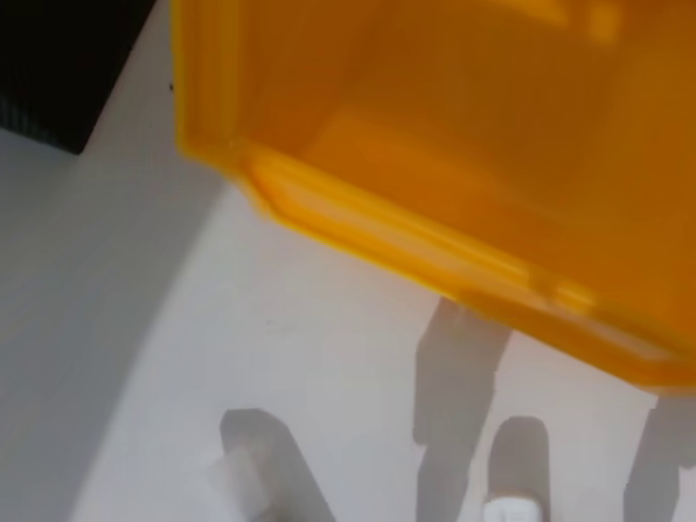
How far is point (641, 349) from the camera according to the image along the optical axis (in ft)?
0.57

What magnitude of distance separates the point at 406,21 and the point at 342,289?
9.2 cm

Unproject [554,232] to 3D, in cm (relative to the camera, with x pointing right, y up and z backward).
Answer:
(6.2, 0.9, -21.5)

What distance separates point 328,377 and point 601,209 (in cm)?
9.7

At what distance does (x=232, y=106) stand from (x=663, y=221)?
136mm

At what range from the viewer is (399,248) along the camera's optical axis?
0.18 m

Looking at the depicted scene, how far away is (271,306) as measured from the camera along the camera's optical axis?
216 mm

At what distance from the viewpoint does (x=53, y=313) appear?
219 millimetres

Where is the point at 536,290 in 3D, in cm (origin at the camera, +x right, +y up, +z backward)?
(4.3, -0.7, -16.1)

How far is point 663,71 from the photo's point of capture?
0.740 ft

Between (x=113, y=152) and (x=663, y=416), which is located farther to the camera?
(x=113, y=152)

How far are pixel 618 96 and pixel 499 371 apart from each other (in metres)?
0.10

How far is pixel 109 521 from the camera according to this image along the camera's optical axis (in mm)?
204

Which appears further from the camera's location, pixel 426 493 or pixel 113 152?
pixel 113 152

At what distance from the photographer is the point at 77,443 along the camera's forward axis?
20.9 centimetres

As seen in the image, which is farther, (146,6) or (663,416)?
(146,6)

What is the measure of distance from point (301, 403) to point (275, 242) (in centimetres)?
5.0

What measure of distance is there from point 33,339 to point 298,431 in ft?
0.28

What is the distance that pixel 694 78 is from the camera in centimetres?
22.4

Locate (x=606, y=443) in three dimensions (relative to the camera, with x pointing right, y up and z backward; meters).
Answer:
(0.073, -0.051, -0.201)

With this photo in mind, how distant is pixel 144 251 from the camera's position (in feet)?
0.73
